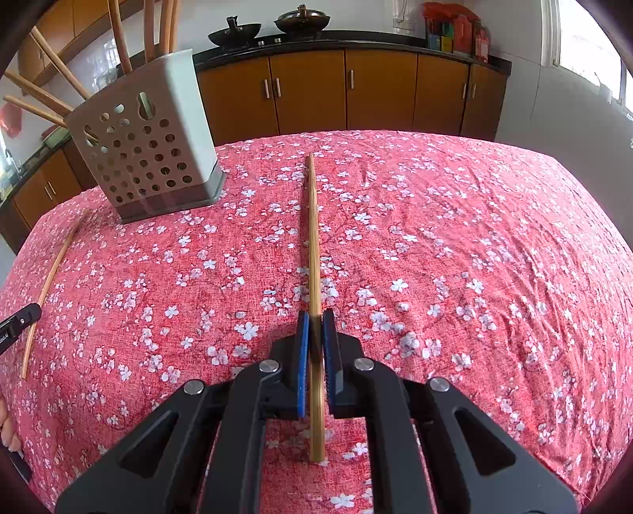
**Question:** Camera distance of the point at [313, 389]? Reply in plain English.
**Answer:** The depth of the point at [313, 389] is 10 cm.

**Question:** For this image, determine the depth of the point at [114, 206]. Reply in plain English.
**Answer:** The point at [114, 206] has a depth from the camera of 20 cm.

**Question:** how far away is the point at [312, 305] from the camera in this shot
Reply in plain English.
**Answer:** The point at [312, 305] sits 14 cm from the camera.

**Question:** The point at [365, 55]: more than 50 cm from the lens or not?
**Answer:** yep

**Question:** Estimate depth: the point at [362, 296]. Reply in plain English.
**Answer:** The z-distance from the camera to the point at [362, 296] is 14 cm.

**Question:** Camera-to-point at [474, 341] range? Reply in plain English.
**Answer:** In this image, the depth of the point at [474, 341] is roughly 12 cm.

